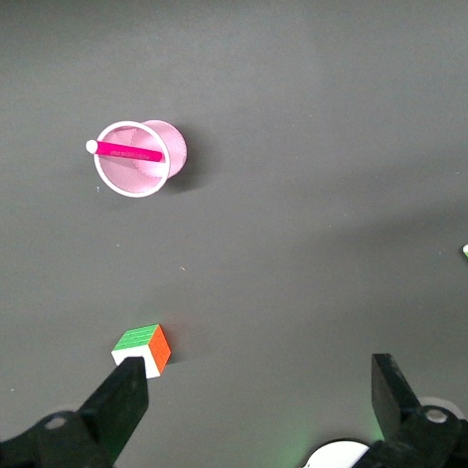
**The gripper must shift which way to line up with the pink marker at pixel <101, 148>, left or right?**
left

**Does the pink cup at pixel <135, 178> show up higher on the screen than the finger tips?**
yes

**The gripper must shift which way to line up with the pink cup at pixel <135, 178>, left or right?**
left

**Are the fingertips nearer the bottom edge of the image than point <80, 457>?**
no

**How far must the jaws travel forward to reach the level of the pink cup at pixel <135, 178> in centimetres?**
36.4 centimeters

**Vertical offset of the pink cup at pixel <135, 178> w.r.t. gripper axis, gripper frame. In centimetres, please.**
10.7 centimeters up

